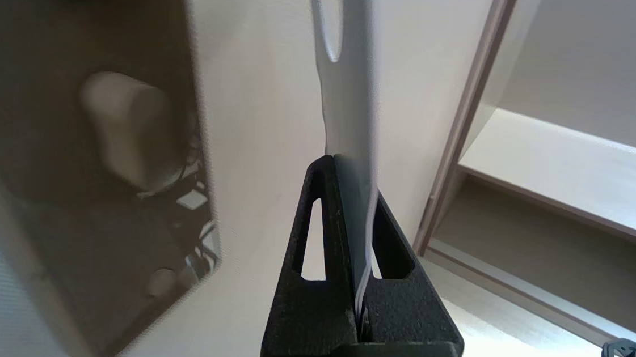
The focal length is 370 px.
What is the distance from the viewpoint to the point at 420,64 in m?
0.52

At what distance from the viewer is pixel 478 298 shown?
120.3 cm

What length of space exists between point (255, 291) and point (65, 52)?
0.849 feet

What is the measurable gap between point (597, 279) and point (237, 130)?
1.48m

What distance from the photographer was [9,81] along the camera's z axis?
3.71 inches

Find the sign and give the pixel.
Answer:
[352, 87]

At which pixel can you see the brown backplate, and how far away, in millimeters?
(81, 201), 120 millimeters

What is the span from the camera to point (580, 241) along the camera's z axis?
4.552 ft

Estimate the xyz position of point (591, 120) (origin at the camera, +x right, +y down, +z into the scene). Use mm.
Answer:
(909, -192, 1268)

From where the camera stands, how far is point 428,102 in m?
0.65

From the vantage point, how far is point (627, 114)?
1192 mm

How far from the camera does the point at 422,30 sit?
1.540 ft

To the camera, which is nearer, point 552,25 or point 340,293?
point 340,293

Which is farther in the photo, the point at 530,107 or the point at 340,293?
the point at 530,107

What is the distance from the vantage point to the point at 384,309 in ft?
0.26

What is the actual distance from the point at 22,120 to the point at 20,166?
0.53 inches

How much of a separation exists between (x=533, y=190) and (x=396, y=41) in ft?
2.67

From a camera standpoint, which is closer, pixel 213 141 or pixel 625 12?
pixel 213 141

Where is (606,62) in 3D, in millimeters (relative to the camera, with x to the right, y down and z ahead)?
(879, -355, 1167)
